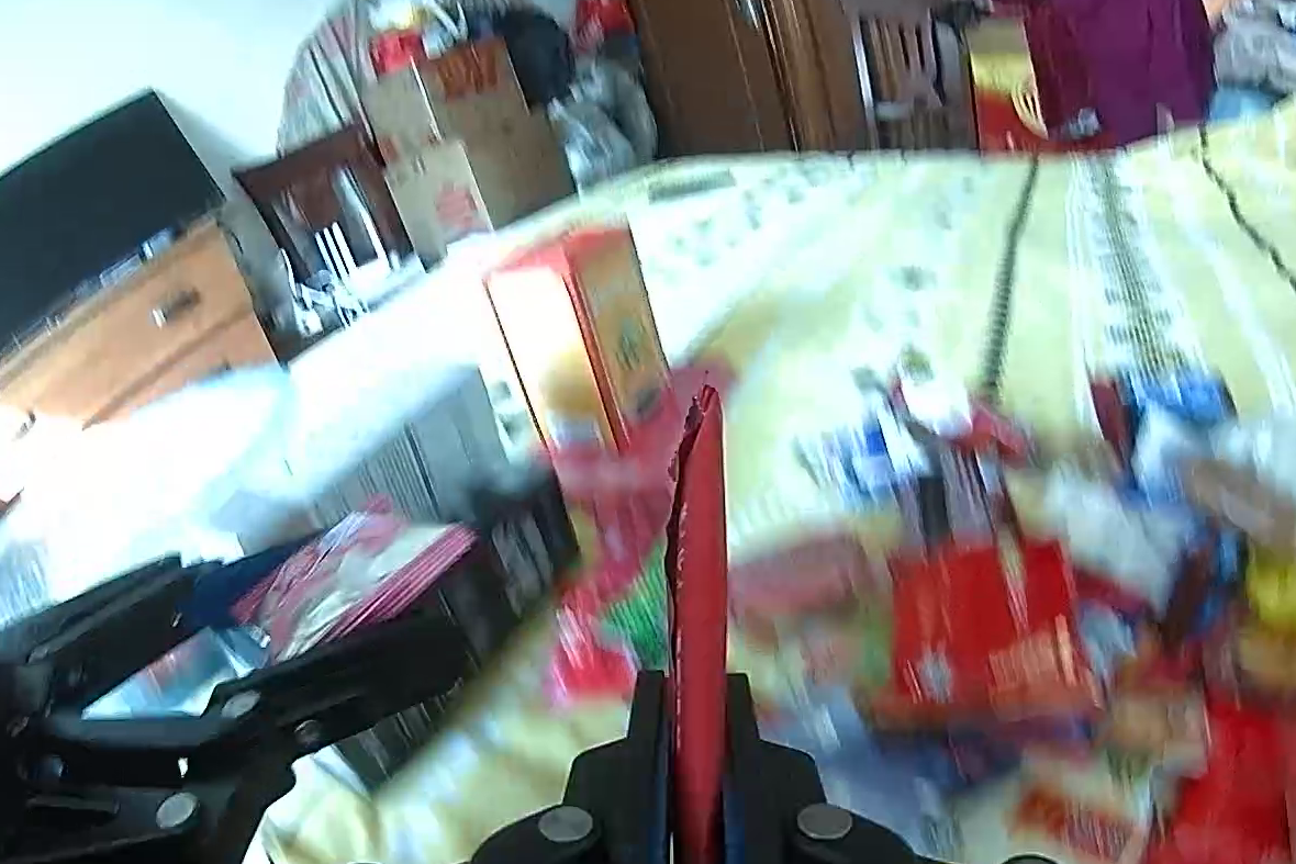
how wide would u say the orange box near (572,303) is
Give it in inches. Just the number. 3.9
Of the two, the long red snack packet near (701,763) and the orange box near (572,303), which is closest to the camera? long red snack packet
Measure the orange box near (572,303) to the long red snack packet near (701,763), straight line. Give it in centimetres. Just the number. 34.5
